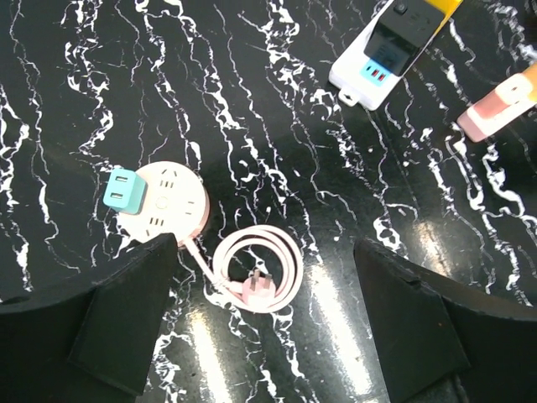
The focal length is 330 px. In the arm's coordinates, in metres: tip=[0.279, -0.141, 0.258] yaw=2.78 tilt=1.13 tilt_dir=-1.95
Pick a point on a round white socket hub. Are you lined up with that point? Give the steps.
Round white socket hub: pixel (164, 201)
Spot straight below the gripper: (260, 273)
Error right in the image ≈ -0.113 m
Error up in the image ≈ 0.079 m
Image right, in the arm's axes = (cos(yaw), sin(yaw)) = (cos(2.78), sin(2.78)) = (-0.935, 0.354)
Image up, in the arm's axes = (-sin(yaw), cos(yaw)) = (-0.354, -0.935)
Move = error right × image right + error up × image up = -0.113 × (-0.935, 0.354) + 0.079 × (-0.354, -0.935) = (0.078, -0.114) m
New position = tip + move = (0.279, -0.141) + (0.078, -0.114) = (0.357, -0.255) m
Distance to move = √(0.078² + (-0.114)²) = 0.138 m
Lined up (within 0.02 m)? 0.138 ≥ 0.02, so no
